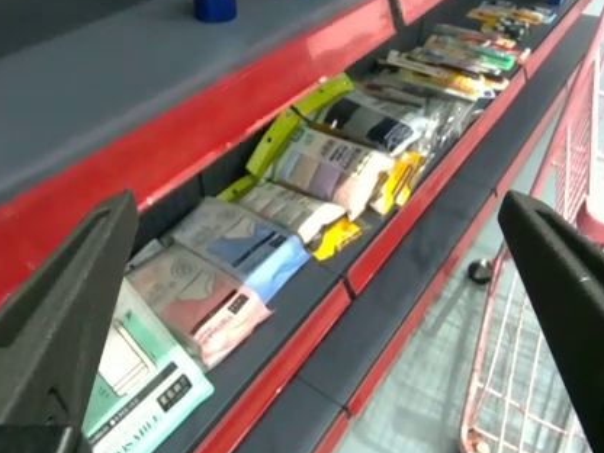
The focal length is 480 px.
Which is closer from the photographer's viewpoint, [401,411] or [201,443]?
[201,443]

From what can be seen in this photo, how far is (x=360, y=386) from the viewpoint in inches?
40.25

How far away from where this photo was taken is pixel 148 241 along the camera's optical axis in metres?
0.76

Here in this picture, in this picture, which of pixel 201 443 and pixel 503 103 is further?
pixel 503 103

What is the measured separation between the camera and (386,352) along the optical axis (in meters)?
1.09

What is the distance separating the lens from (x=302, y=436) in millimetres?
945

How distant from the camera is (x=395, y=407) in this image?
1.11m

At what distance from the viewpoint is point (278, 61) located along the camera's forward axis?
33.3 cm

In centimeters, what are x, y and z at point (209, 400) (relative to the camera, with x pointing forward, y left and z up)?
(57.8, 11.3, -21.1)

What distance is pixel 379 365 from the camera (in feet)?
3.52

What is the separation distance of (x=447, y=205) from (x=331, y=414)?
72.5 cm

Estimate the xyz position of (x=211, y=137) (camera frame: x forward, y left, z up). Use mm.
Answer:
(296, 57, 56)

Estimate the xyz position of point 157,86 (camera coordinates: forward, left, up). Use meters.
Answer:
(0.283, 0.087, 0.084)

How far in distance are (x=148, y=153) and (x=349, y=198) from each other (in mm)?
545

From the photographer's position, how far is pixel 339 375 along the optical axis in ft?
3.41

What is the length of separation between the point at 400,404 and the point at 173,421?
0.70m

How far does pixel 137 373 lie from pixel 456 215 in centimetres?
108.5

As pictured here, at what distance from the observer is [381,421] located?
3.540 feet

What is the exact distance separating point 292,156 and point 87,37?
20.64 inches

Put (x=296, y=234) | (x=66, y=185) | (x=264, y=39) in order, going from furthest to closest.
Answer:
(x=296, y=234), (x=264, y=39), (x=66, y=185)

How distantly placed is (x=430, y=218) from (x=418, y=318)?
0.33 m

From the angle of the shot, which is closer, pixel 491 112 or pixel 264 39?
pixel 264 39

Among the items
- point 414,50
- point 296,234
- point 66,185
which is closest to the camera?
point 66,185
